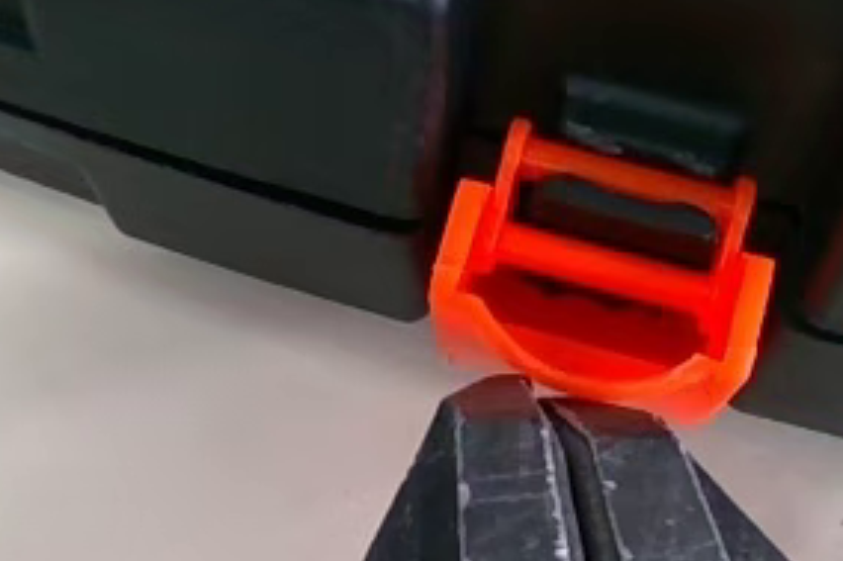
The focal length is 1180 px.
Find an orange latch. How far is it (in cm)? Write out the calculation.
Pixel: (598, 268)
Endpoints: (444, 229), (765, 317)
Span in the image = √((765 − 444)² + (317 − 229)²) = 333 px
Real span ≈ 2.7 cm
Depth = focal length × real span ÷ span in the image = 1180 × 2.7 ÷ 333 = 9.6 cm
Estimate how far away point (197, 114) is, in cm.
10.9
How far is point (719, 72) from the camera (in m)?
0.097
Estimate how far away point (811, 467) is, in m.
0.134
